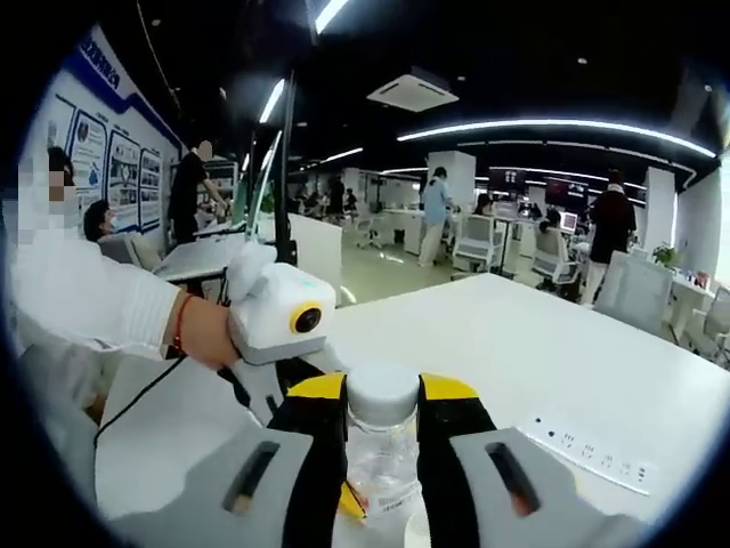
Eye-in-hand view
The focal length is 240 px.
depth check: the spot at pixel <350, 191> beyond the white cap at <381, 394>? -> Yes.
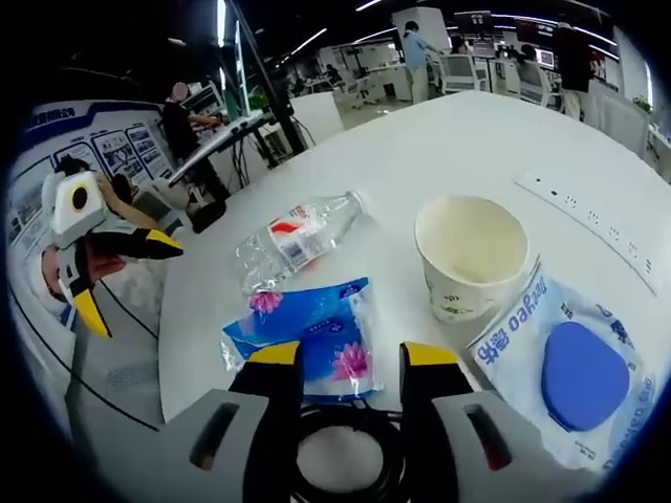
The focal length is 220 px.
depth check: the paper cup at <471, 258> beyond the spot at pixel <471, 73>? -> No.
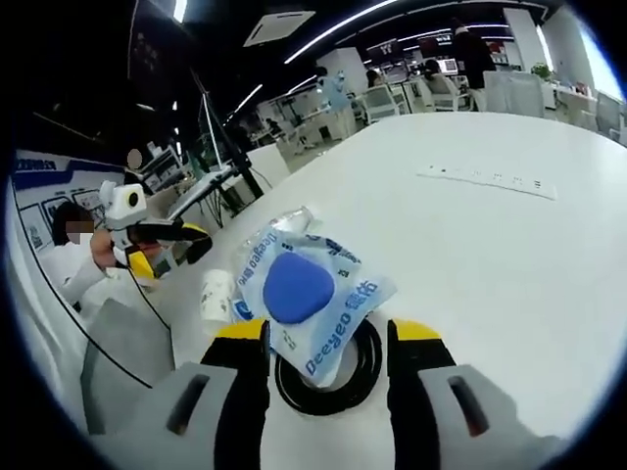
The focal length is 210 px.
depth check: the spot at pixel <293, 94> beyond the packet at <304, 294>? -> Yes.
